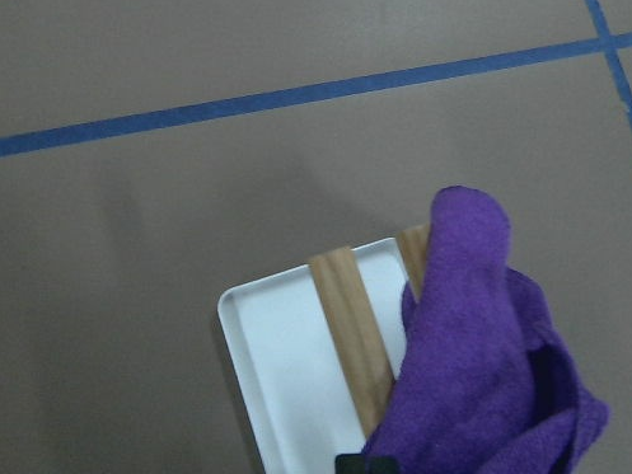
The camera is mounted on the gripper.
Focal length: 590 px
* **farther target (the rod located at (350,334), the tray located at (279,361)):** tray
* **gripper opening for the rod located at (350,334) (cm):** 1.7
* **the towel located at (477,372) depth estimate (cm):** 19.6
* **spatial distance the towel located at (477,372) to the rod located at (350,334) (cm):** 4.8
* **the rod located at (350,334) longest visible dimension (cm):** 6.2
